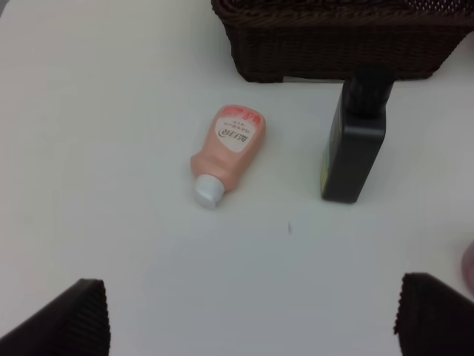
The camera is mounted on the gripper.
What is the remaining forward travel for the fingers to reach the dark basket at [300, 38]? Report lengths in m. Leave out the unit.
0.385

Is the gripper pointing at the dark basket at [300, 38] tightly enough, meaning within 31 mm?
Nope.

